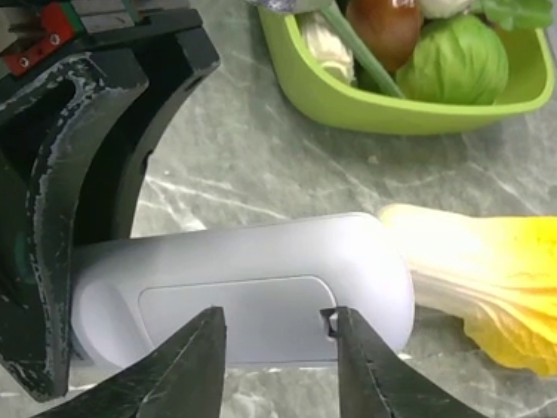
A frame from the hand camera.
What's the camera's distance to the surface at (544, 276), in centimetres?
42.5
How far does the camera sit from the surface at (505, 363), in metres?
0.462
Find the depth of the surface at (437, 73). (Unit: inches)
19.5
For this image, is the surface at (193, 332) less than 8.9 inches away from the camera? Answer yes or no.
yes
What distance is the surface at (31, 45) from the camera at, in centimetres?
12.4
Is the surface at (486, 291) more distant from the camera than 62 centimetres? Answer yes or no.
no
